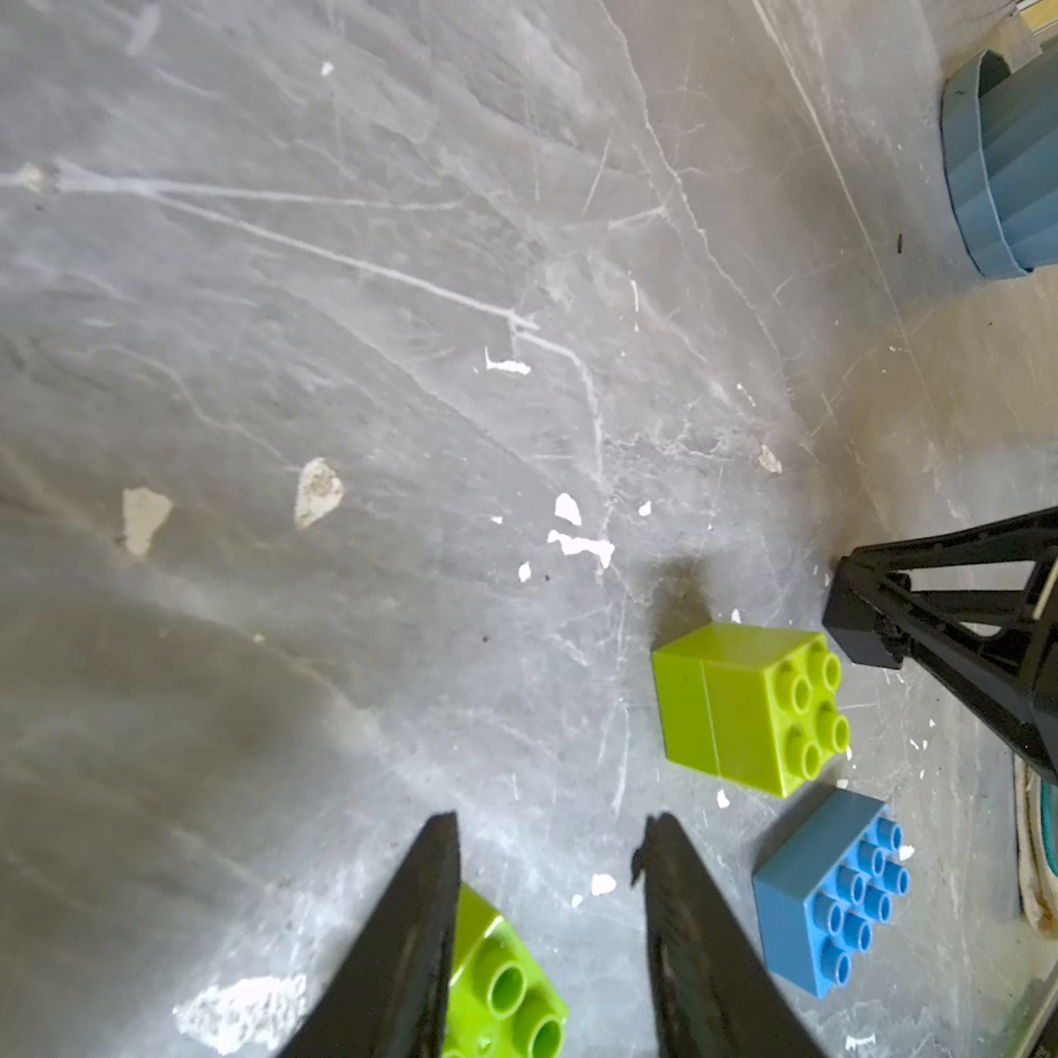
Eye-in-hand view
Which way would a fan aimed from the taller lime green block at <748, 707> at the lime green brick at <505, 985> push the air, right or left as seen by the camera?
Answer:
left
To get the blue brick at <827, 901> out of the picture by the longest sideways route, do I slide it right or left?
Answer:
left
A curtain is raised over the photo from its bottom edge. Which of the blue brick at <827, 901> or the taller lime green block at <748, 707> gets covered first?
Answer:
the blue brick
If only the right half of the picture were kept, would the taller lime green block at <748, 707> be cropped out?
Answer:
no
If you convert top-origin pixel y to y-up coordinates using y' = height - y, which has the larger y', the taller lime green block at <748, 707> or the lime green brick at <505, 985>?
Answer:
the taller lime green block
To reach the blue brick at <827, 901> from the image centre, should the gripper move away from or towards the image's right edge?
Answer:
towards
